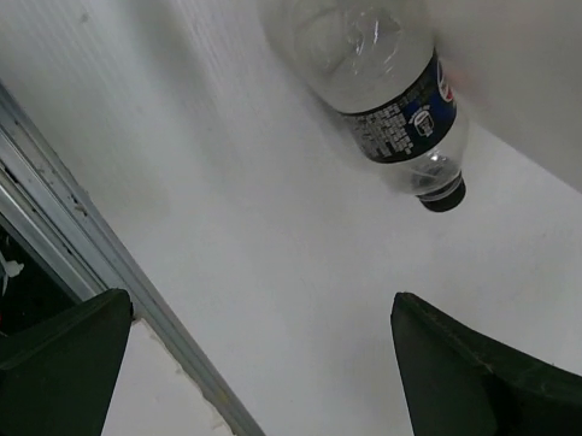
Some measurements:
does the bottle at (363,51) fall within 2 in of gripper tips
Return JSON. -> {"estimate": false}
